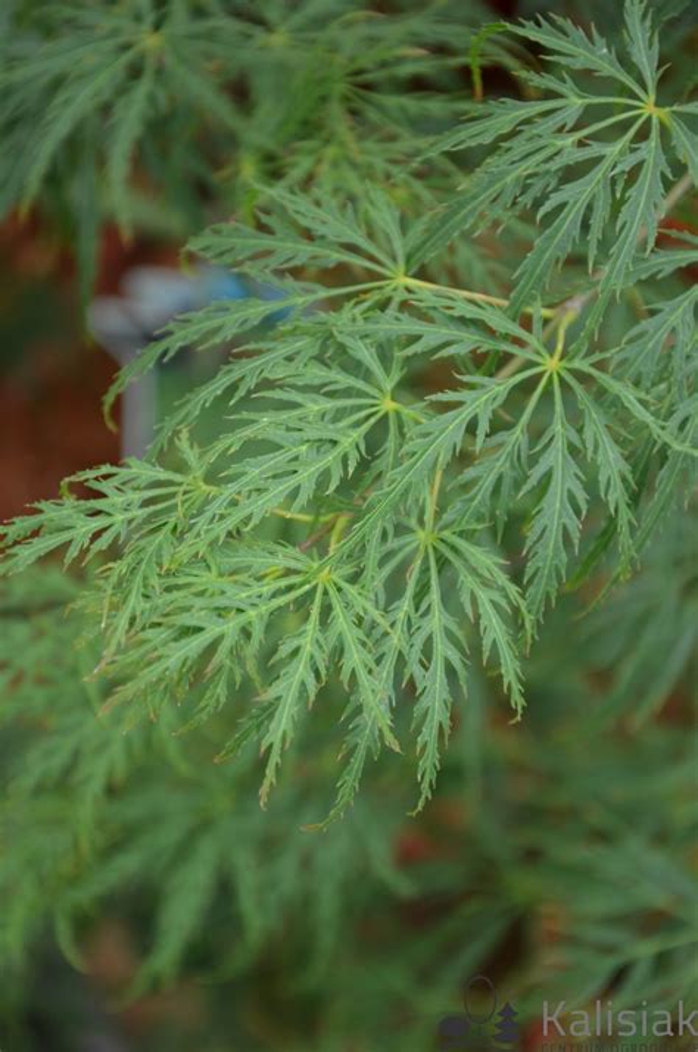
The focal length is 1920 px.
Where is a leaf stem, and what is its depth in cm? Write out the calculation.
Location: (471, 295)
Edges: (401, 278), (554, 314)
Apparent size = sqrt((554 - 401)^2 + (314 - 278)^2) = 157 px
Real size: about 3.6 cm
Depth = focal length * real size / apparent size = 1920 * 3.6 / 157 = 44.0 cm
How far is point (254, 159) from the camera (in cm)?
57.7
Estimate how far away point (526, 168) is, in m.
0.423
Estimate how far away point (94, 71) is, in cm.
55.3
